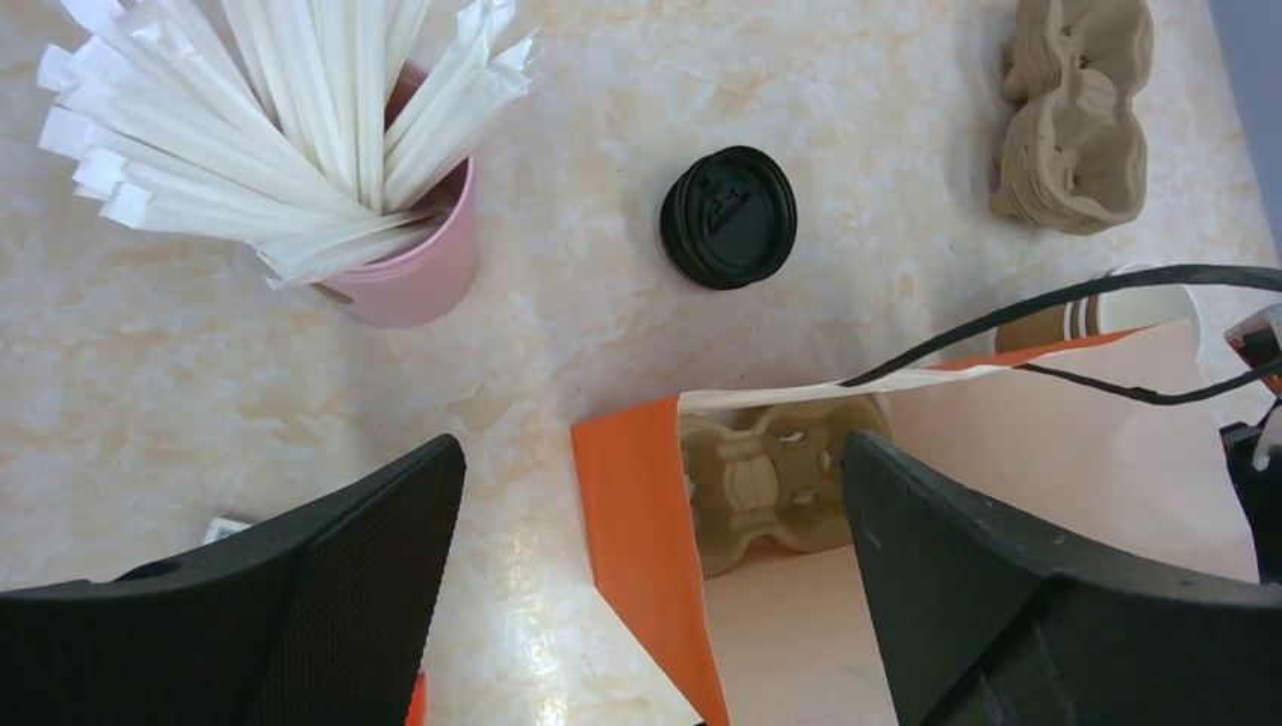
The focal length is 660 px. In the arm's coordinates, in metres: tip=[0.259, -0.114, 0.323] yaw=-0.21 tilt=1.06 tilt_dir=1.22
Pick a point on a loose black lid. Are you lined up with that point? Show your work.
Loose black lid: at (729, 218)
Where the gripper would land if lowered vertically: (540, 466)
Gap right in the picture ≈ 0.120 m
Gap up in the picture ≈ 0.171 m
Picture right, in the arm's axes = (cos(yaw), sin(yaw)) = (cos(-0.21), sin(-0.21)) = (0.978, -0.208)
Picture up, in the arm's axes = (-sin(yaw), cos(yaw)) = (0.208, 0.978)
Move = gap right × picture right + gap up × picture up = 0.120 × (0.978, -0.208) + 0.171 × (0.208, 0.978) = (0.153, 0.142) m
Target = tip + move = (0.259, -0.114) + (0.153, 0.142) = (0.412, 0.028) m
Length of the move = √(0.153² + 0.142²) = 0.209 m
Lined up (within 0.02 m)? 0.209 ≥ 0.02, so no
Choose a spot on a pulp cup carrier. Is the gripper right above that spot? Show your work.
Pulp cup carrier: at (771, 477)
Where the gripper would land if lowered vertically: (540, 466)
Gap right in the picture ≈ 0.158 m
Gap up in the picture ≈ -0.006 m
Picture right, in the arm's axes = (cos(yaw), sin(yaw)) = (cos(-0.21), sin(-0.21)) = (0.978, -0.208)
Picture up, in the arm's axes = (-sin(yaw), cos(yaw)) = (0.208, 0.978)
Move = gap right × picture right + gap up × picture up = 0.158 × (0.978, -0.208) + (-0.006) × (0.208, 0.978) = (0.153, -0.039) m
Target = tip + move = (0.259, -0.114) + (0.153, -0.039) = (0.412, -0.153) m
Length of the move = √(0.153² + (-0.039)²) = 0.158 m
Lined up (within 0.02 m)? 0.158 ≥ 0.02, so no
